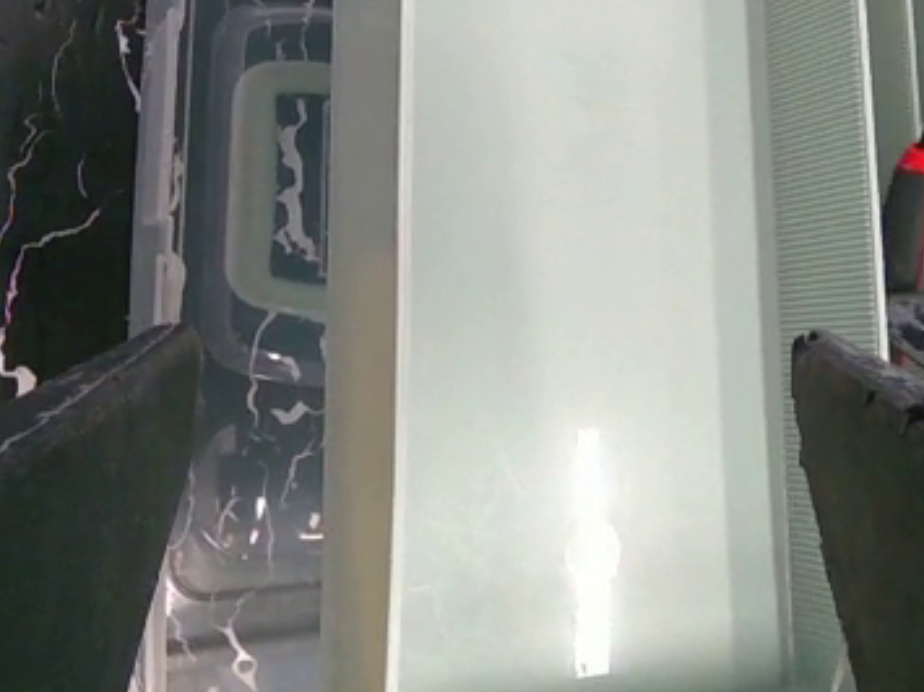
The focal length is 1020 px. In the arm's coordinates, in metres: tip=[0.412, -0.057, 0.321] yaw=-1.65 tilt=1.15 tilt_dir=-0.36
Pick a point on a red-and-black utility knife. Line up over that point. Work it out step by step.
Red-and-black utility knife: pixel (907, 230)
Going straight down, the gripper lands at: (81, 391)
Error right in the image ≈ 0.280 m
Error up in the image ≈ 0.070 m
Image right, in the arm's axes = (cos(yaw), sin(yaw)) = (cos(-1.65), sin(-1.65)) = (-0.079, -0.997)
Image up, in the arm's axes = (-sin(yaw), cos(yaw)) = (0.997, -0.079)
Move = error right · image right + error up · image up = 0.280 · (-0.079, -0.997) + 0.070 · (0.997, -0.079) = (0.048, -0.285) m
Goal = tip + move = (0.412, -0.057) + (0.048, -0.285) = (0.460, -0.342) m
Distance to move = √(0.048² + (-0.285)²) = 0.289 m
Already lined up (within 0.02 m)? 0.289 ≥ 0.02, so no
